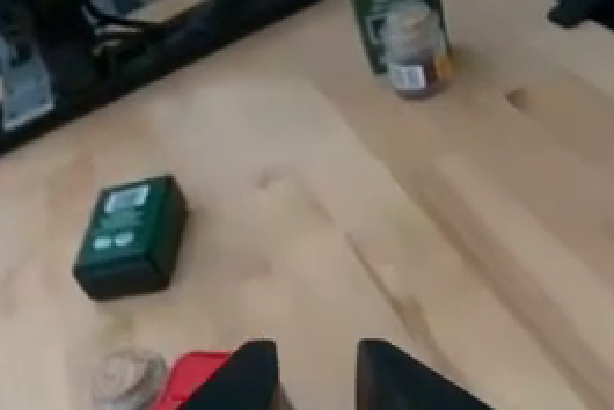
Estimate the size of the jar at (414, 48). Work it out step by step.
Real size ≈ 6.5 cm
Edges: (402, 0), (426, 95)
Size in pixels = √((426 − 402)² + (95 − 0)²) = 98 px
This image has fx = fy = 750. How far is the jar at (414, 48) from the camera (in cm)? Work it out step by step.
Depth = focal length × real size ÷ size in pixels = 750 × 6.5 ÷ 98 = 49.7 cm
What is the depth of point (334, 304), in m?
0.418
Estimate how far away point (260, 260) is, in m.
0.466
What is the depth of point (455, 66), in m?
0.543
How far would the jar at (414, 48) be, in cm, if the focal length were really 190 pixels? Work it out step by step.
Depth = focal length × real size ÷ size in pixels = 190 × 6.5 ÷ 98 = 12.6 cm
